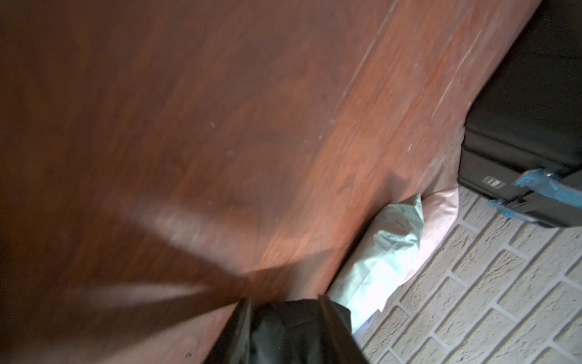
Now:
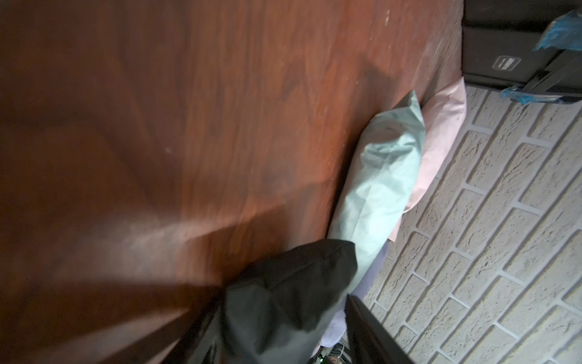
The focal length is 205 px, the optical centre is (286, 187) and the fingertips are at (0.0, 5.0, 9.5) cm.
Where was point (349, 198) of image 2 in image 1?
[357, 266]
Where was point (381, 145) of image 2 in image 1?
[391, 234]
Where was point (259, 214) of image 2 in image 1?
[290, 263]
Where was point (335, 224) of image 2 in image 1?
[339, 282]
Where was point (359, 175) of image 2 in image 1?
[369, 250]
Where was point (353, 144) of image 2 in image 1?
[367, 223]
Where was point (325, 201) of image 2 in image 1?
[336, 262]
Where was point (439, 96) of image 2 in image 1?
[437, 195]
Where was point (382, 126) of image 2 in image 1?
[393, 218]
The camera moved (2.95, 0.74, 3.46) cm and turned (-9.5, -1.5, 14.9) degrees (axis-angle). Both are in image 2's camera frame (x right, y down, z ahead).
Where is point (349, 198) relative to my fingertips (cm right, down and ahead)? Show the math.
In image 1: (357, 266)
Lens distortion: small
Corrected for the turn = (357, 266) rotated by (9.5, 1.5, -14.9) degrees = (373, 209)
Disparity in x = 373 - 349 = 24 px
Pixels from centre = 373 - 286 = 87 px
Depth = (focal length * move right - pixels from centre * move ahead) / disparity = (205 * 2.95 - 87 * 3.46) / 24 = (604.75 - 301.02) / 24 = 303.73 / 24 = 12.7 cm
Right of the camera = (x - centre x) * depth / focal length = (349 - 286) * 12.7 / 205 = 3.9 cm
Down from the camera = (y - centre y) * depth / focal length = (198 - 187) * 12.7 / 205 = 0.7 cm
Offset = (right, down, depth) - fingertips = (3.9, 0.7, 12.7) - (0.0, 5.0, 9.5) = (3.9, -4.3, 3.2) cm
Between the fingers? no
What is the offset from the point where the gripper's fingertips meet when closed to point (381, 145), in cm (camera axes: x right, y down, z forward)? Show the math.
In image 1: (391, 234)
Lens distortion: small, but non-square pixels can throw off triangulation
Depth by eye: about 11.4 cm
Right of the camera = (x - centre x) * depth / focal length = (381 - 286) * 11.4 / 205 = 5.3 cm
Down from the camera = (y - centre y) * depth / focal length = (145 - 187) * 11.4 / 205 = -2.3 cm
Offset = (right, down, depth) - fingertips = (5.3, -2.3, 11.4) - (0.0, 5.0, 9.5) = (5.3, -7.3, 1.9) cm
Between the fingers? no
